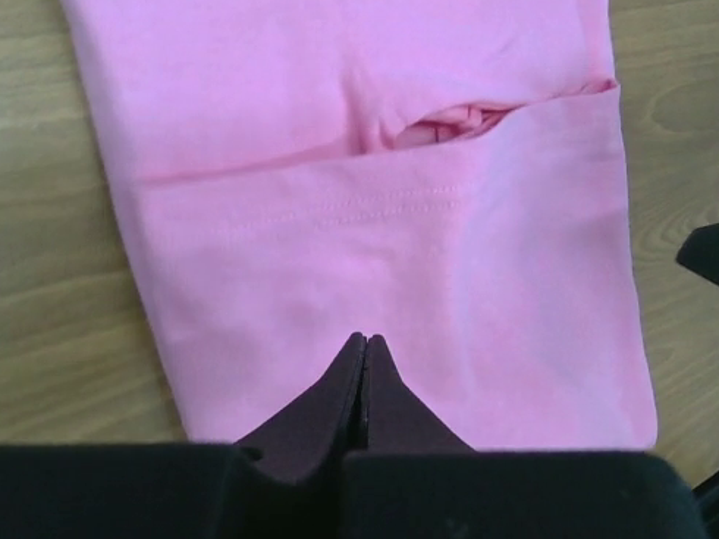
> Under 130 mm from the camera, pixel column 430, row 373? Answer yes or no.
No
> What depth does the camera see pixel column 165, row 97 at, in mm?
Approximately 178 mm
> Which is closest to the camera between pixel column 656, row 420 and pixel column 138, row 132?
Pixel column 138, row 132
